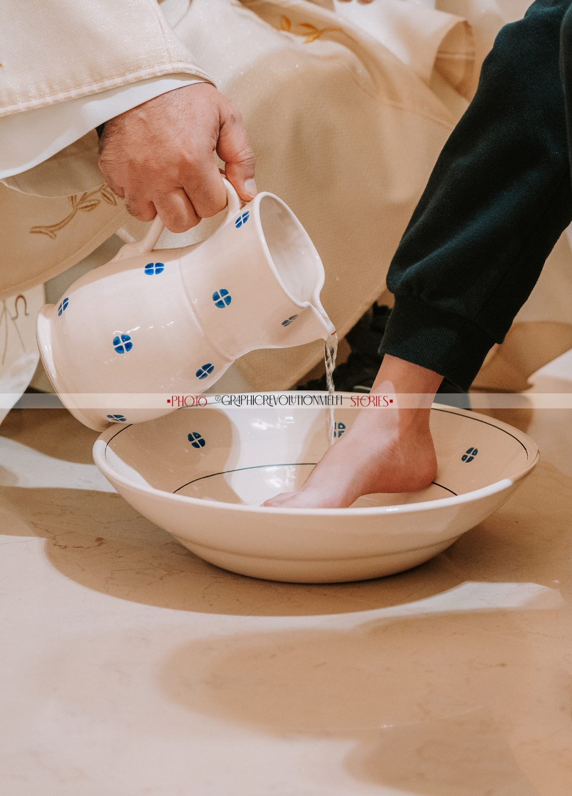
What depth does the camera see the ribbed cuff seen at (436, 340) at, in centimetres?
Somewhere near 97 cm.
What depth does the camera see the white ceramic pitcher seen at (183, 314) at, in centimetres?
Somewhere near 95 cm.
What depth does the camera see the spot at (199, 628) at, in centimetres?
Somewhere near 89 cm.
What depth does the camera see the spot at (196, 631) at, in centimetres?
Somewhere near 88 cm.
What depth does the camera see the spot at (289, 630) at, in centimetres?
Somewhere near 88 cm.
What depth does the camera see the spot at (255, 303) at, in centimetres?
Somewhere near 93 cm.
